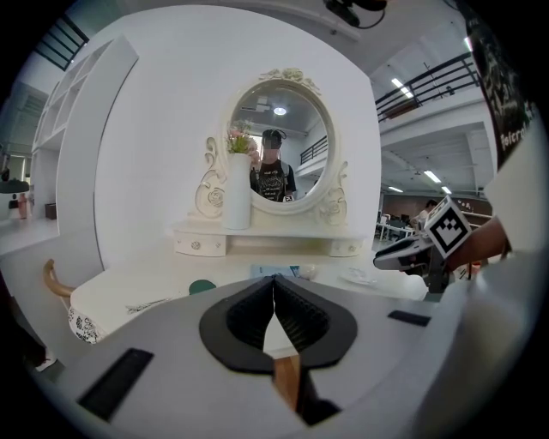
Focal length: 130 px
The scene depth at pixel (163, 244) is 15.1 inches.
Depth-wise, pixel (299, 150) exceeds pixel (191, 165) by 4.0 inches.
Pixel (184, 167) is at a depth of 17.0 inches.
Comparing pixel (190, 150) with pixel (332, 117), the object at greater depth is pixel (332, 117).
The picture puts pixel (296, 160) at a depth of 21.2 inches.
